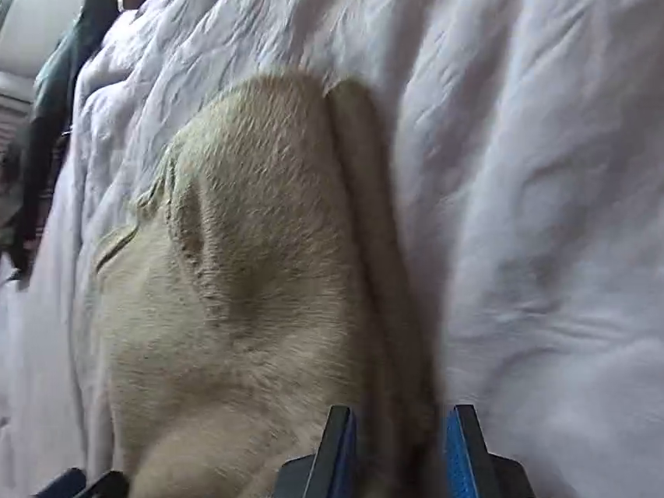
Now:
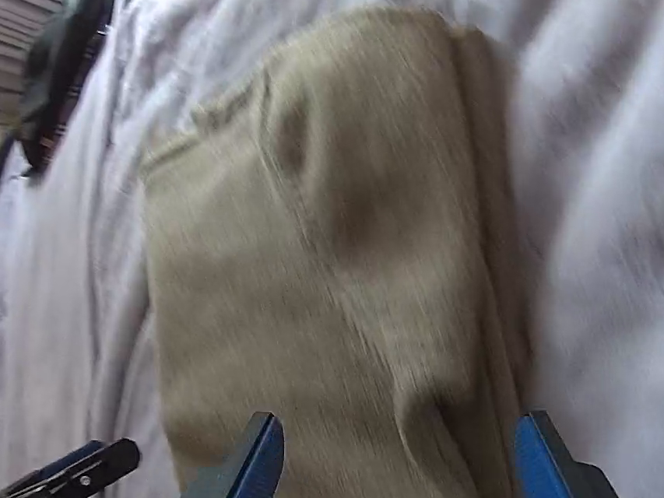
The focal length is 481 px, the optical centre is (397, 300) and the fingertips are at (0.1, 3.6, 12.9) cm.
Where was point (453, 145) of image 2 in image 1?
[328, 205]
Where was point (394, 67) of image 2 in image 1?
[267, 136]
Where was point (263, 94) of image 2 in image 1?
[170, 181]
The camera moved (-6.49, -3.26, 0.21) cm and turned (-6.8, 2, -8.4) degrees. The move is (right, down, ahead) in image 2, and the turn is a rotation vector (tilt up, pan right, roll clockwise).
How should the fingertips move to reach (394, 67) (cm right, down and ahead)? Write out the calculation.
Match in image 1: (267, 136)
Lens distortion: too large to triangulate
Depth by eye ≈ 18.2 cm
Right of the camera ≈ -0.1 cm
Down from the camera ≈ -9.6 cm
Offset = (right, down, depth) − fingertips = (-0.1, -9.6, 18.2) − (0.1, 3.6, 12.9) = (-0.2, -13.2, 5.3) cm
Between the fingers? no
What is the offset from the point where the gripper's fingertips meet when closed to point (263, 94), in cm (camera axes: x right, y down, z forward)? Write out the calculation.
Match in image 1: (170, 181)
Lens distortion: too large to triangulate
Depth by eye ≈ 22.8 cm
Right of the camera ≈ -7.0 cm
Down from the camera ≈ -10.8 cm
Offset = (right, down, depth) − fingertips = (-7.0, -10.8, 22.8) − (0.1, 3.6, 12.9) = (-7.1, -14.4, 9.9) cm
Between the fingers? no
